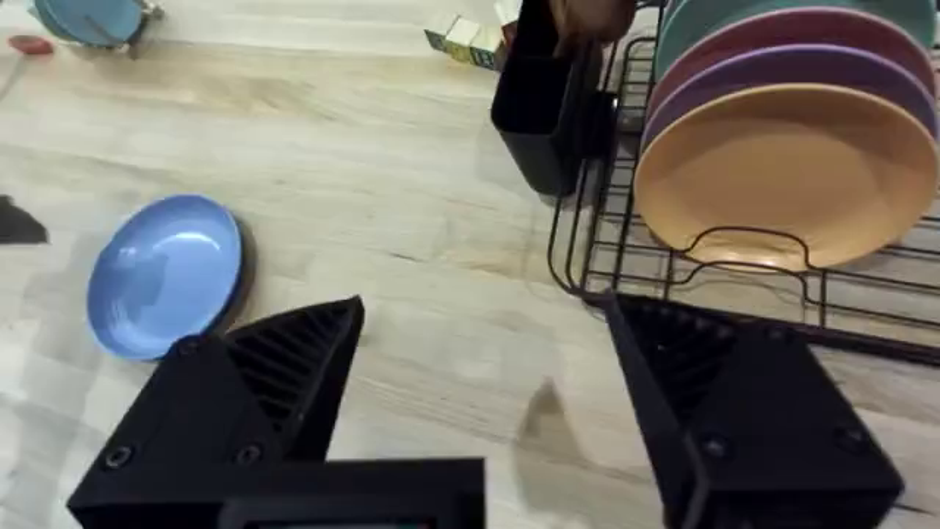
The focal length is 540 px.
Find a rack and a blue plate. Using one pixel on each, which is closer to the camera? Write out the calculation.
Rack: at (764, 279), depth ≈ 42.8 cm
Blue plate: at (166, 275), depth ≈ 56.7 cm
Compare the depths: 42.8 < 56.7
Answer: rack
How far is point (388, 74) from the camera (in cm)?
60.0
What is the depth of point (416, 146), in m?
0.555
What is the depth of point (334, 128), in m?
0.589
